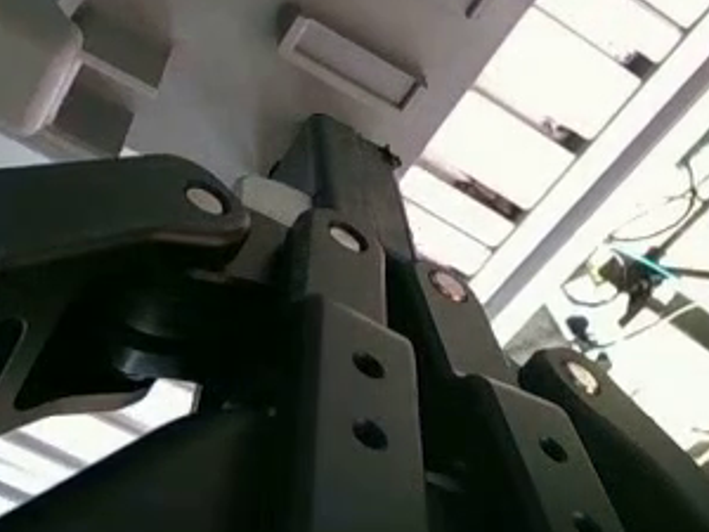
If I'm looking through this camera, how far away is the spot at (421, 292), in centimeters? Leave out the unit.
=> 12.8
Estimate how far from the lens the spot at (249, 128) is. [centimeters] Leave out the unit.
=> 37.2
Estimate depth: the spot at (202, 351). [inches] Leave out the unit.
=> 4.5
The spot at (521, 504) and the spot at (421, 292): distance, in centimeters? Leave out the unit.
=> 4.2
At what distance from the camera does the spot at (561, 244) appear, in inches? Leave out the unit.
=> 16.4
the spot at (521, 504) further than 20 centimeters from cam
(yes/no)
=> no
